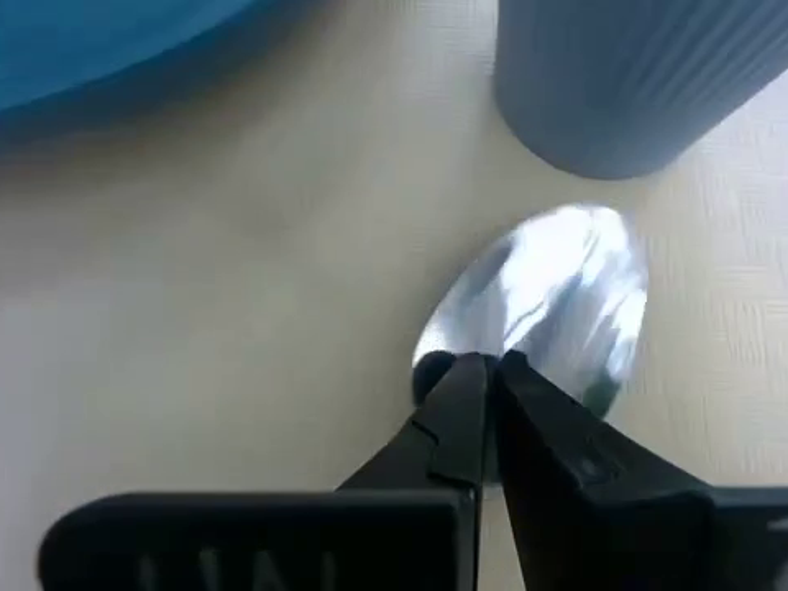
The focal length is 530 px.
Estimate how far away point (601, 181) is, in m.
0.134
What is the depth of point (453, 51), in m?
0.145
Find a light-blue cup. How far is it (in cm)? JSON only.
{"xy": [624, 73], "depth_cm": 9.0}
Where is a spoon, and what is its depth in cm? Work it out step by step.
Pixel: (544, 301)
Opposite edges: (444, 299), (642, 314)
Apparent size = √((642 − 444)² + (314 − 299)²) = 199 px
Physical size ≈ 4.4 cm
Depth = focal length × physical size ÷ apparent size = 530 × 4.4 ÷ 199 = 11.7 cm
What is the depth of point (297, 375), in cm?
11.5
